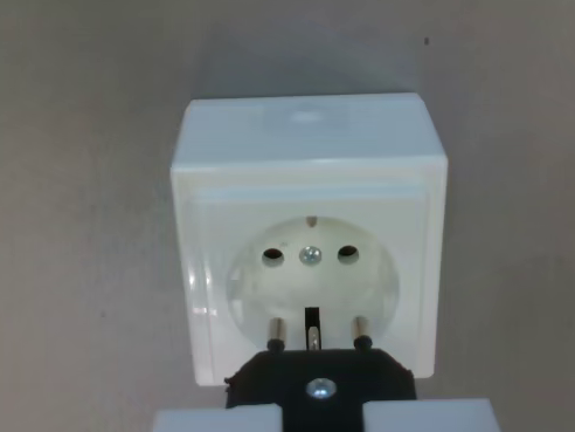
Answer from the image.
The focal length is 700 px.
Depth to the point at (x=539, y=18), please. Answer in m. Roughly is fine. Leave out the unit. 0.18
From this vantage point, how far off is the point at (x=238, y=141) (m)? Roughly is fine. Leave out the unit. 0.16
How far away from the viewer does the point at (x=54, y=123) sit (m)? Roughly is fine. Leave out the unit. 0.20
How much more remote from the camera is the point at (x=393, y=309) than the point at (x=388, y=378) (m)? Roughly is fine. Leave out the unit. 0.05
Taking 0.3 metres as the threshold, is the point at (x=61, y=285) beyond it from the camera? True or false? false
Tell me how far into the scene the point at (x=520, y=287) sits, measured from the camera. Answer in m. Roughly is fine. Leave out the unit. 0.22
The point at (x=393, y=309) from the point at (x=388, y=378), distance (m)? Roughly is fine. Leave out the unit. 0.05
